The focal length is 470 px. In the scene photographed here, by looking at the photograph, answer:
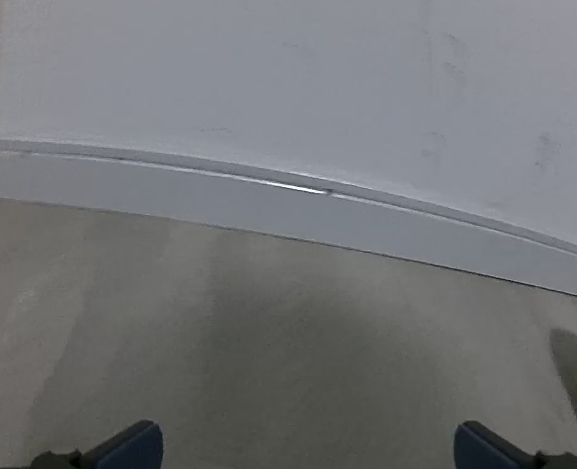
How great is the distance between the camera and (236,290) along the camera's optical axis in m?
0.291

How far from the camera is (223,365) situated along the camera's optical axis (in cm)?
23.1

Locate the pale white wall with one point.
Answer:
(364,64)

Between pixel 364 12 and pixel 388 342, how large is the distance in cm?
26.5

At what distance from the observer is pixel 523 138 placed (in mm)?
408

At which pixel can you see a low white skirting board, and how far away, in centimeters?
[302,207], 41.2 centimeters

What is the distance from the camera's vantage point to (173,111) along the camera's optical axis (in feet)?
1.255

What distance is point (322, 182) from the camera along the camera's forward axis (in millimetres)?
405

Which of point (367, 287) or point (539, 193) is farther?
point (539, 193)

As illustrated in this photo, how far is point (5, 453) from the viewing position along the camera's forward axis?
0.502 feet

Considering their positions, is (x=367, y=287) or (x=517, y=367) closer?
(x=517, y=367)

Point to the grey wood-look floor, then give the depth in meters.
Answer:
(177, 314), 0.258 meters

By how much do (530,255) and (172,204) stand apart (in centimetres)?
35.8

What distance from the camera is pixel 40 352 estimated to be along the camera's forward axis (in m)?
0.209

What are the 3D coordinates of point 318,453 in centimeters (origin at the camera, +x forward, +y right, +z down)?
(19.2, 1.3, 9.8)

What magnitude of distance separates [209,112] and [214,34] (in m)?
0.068

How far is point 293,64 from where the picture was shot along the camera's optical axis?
0.373m

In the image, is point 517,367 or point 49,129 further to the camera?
point 49,129

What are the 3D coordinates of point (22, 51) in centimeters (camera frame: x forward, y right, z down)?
(34.4, -23.5, -17.1)

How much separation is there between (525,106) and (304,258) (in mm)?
261
